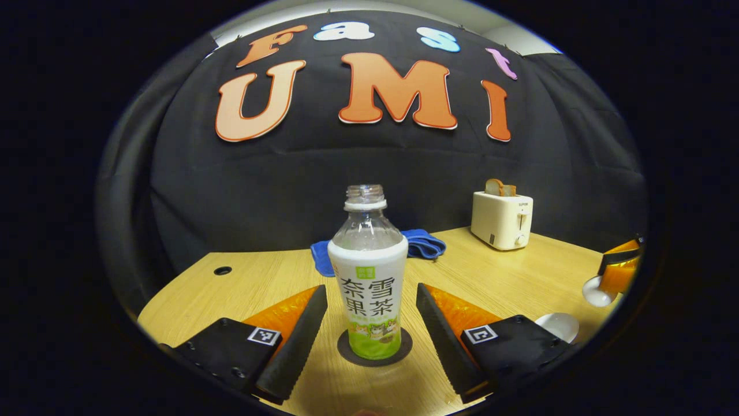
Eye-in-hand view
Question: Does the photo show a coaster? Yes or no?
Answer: yes

